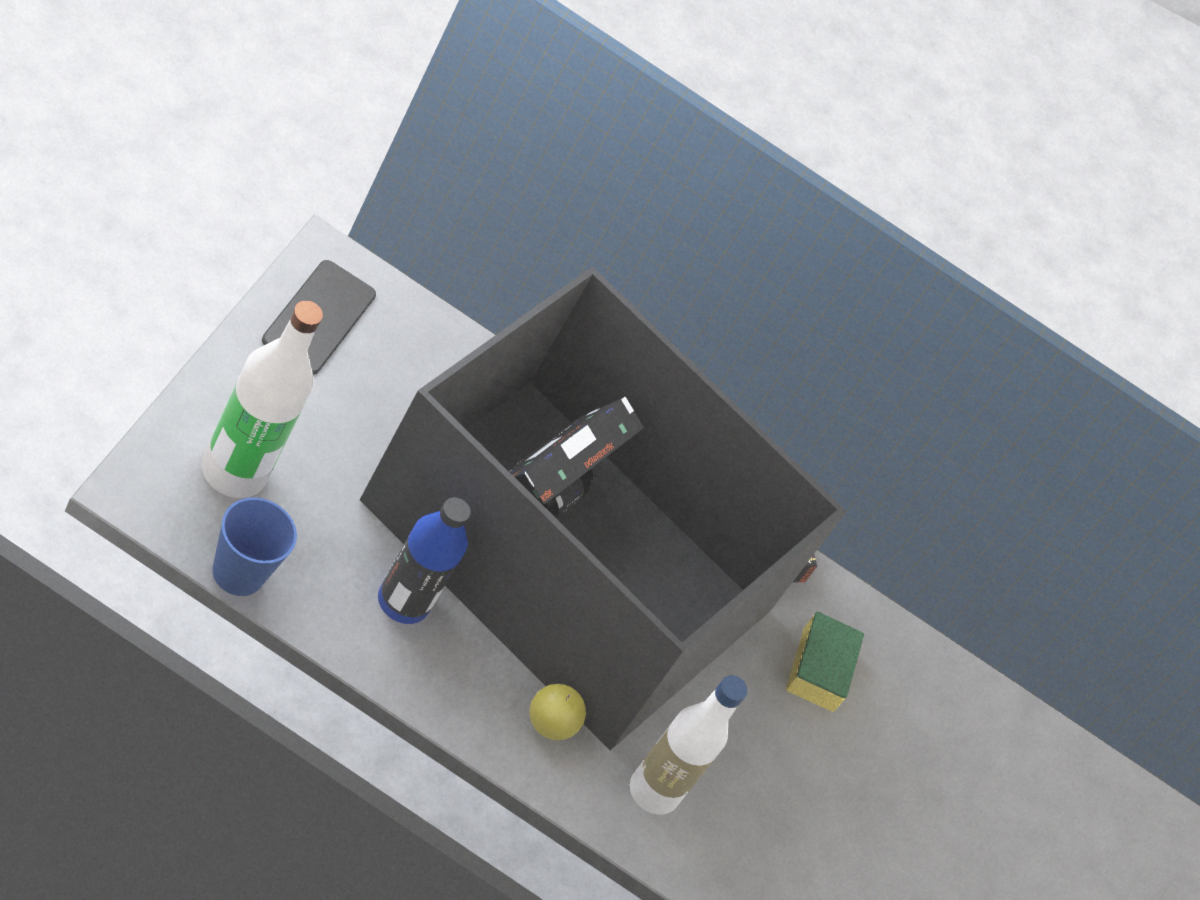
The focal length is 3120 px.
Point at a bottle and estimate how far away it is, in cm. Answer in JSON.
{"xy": [686, 749], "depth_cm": 330.4}
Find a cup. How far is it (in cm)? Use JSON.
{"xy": [252, 545], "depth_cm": 339.5}
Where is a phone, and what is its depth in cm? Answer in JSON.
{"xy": [336, 305], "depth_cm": 363.6}
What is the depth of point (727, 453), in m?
3.519
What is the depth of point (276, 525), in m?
3.363
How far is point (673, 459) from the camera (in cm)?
358.4
